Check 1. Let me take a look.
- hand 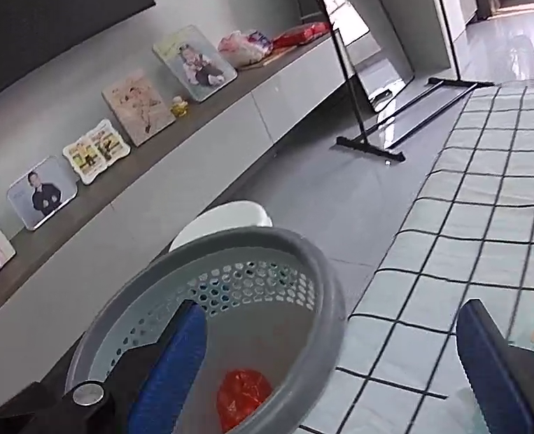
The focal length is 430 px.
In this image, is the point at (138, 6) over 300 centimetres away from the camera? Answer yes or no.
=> No
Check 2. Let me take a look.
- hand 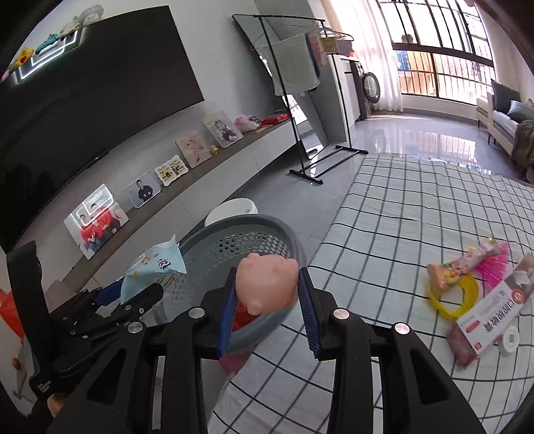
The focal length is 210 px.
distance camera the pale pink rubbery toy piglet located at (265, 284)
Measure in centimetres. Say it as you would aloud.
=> Ten centimetres
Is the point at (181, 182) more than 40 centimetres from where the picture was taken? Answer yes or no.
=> Yes
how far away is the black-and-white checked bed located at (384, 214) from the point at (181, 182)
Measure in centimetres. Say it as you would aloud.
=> Ninety-two centimetres
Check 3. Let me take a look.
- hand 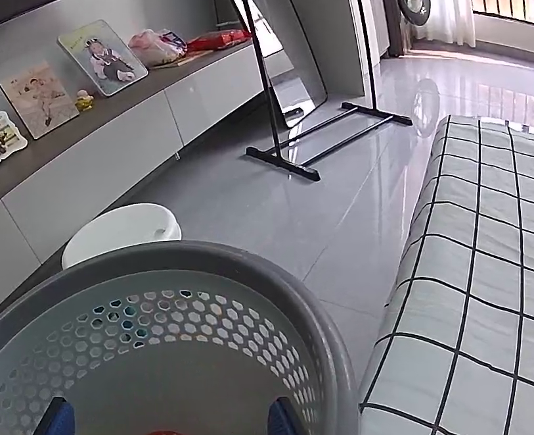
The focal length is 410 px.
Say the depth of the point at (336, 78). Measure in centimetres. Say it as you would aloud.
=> One hundred eighty-one centimetres
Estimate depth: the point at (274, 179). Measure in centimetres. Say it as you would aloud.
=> One hundred twenty-nine centimetres
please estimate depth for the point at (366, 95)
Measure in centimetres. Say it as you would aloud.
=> One hundred seventy-nine centimetres
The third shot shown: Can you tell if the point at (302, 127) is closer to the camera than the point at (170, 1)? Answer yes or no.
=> No
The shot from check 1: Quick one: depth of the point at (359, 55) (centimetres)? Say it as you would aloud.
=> One hundred sixty-nine centimetres
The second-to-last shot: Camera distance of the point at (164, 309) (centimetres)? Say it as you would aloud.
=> Twenty-nine centimetres
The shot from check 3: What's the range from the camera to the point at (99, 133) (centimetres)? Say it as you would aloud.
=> Eighty-six centimetres
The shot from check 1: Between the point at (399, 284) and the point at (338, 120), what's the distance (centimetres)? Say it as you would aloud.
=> One hundred fifty-two centimetres
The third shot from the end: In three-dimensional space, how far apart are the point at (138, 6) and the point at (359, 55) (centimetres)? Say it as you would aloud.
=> Ninety-six centimetres
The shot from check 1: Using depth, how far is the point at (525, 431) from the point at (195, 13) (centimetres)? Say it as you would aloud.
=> One hundred fifty-four centimetres
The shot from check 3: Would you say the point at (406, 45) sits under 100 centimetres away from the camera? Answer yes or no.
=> No
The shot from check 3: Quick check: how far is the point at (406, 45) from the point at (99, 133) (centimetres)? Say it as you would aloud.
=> Two hundred thirty-nine centimetres
